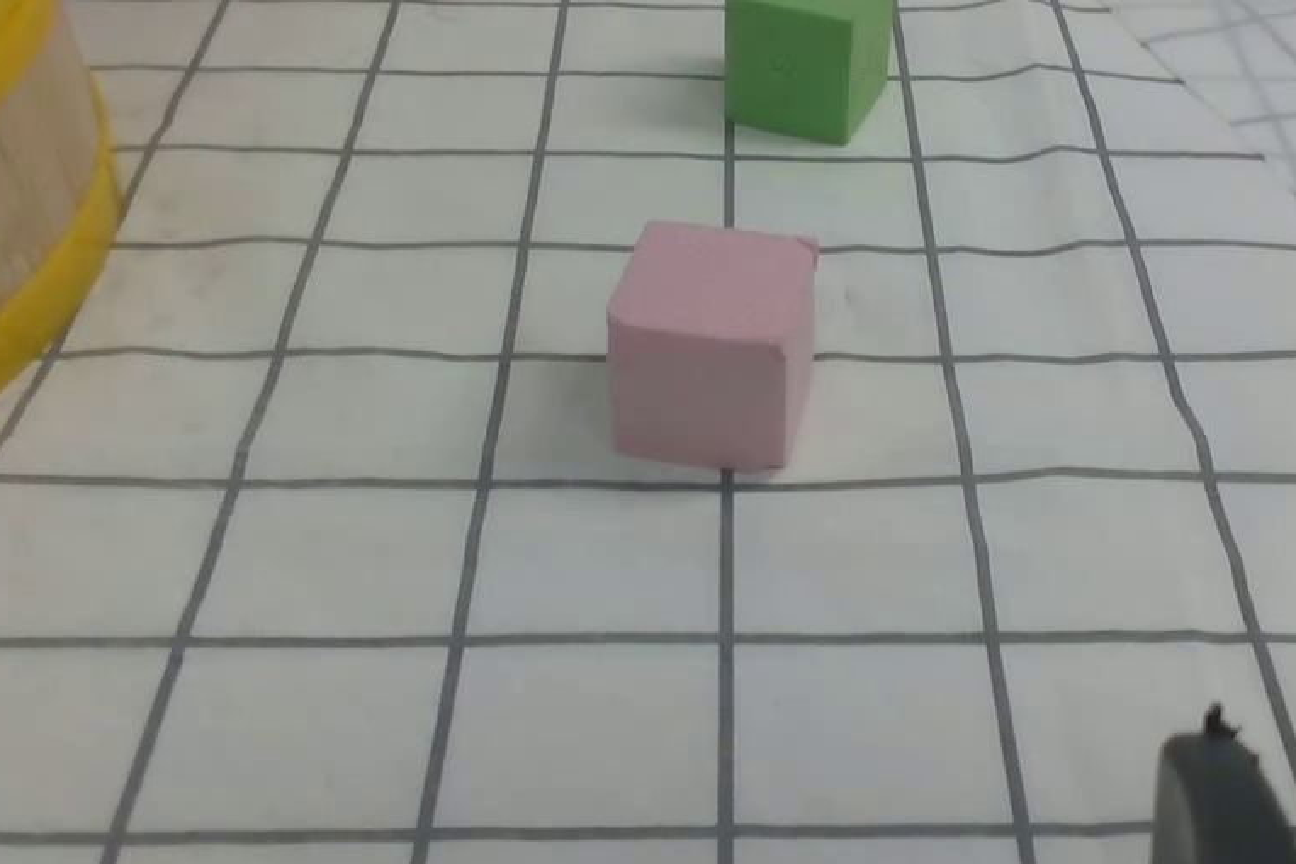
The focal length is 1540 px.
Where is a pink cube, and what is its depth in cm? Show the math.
Location: (712, 342)
Edge pixels: (694, 465), (723, 229)
Span in the image = sqrt((723 - 694)**2 + (465 - 229)**2) = 238 px
Actual span ~ 4.7 cm
Distance from the camera = focal length * actual span / span in the image = 1540 * 4.7 / 238 = 30.4 cm
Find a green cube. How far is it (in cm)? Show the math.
Location: (804, 41)
Edge pixels: (724, 39), (890, 49)
Span in the image = sqrt((890 - 724)**2 + (49 - 39)**2) = 166 px
Actual span ~ 4.3 cm
Distance from the camera = focal length * actual span / span in the image = 1540 * 4.3 / 166 = 39.9 cm
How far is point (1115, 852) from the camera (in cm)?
24.0
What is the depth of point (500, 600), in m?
0.28
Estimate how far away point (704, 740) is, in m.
0.26
